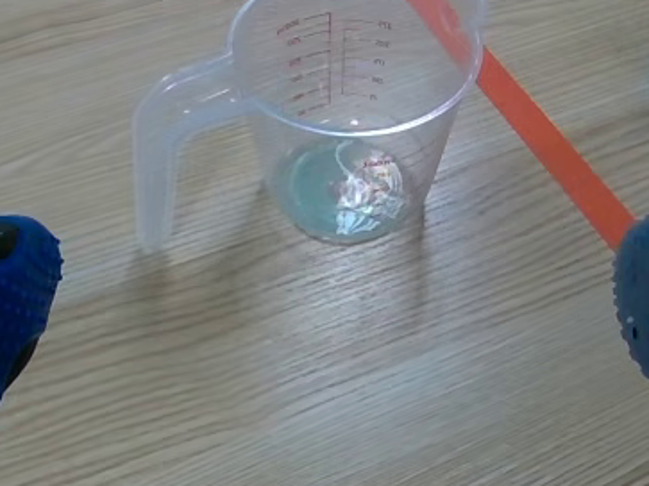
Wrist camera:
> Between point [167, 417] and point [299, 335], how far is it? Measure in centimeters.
Approximately 6.1 centimeters
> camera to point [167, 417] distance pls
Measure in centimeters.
Approximately 26.6 centimeters
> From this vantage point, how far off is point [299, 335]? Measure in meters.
Approximately 0.286 meters
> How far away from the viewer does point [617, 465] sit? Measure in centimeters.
Approximately 26.4 centimeters
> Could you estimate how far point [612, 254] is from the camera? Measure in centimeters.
Approximately 31.2 centimeters
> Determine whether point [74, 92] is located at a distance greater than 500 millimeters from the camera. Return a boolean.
False
